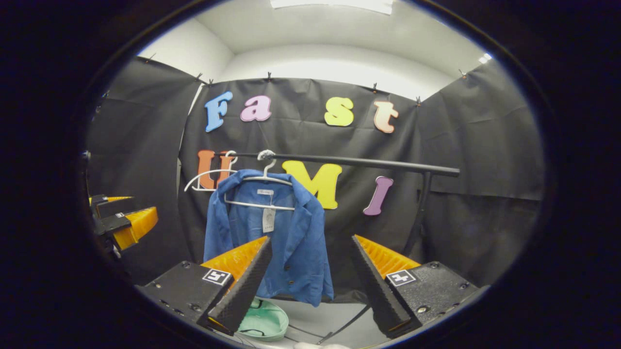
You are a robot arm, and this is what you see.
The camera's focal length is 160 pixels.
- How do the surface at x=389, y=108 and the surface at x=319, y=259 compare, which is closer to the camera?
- the surface at x=319, y=259
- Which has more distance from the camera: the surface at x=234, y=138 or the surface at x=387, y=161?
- the surface at x=234, y=138
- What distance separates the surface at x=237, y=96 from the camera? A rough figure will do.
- ~903mm
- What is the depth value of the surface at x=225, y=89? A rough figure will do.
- ~897mm
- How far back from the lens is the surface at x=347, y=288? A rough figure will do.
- ~873mm
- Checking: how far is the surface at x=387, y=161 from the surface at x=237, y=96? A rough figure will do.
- ~1147mm
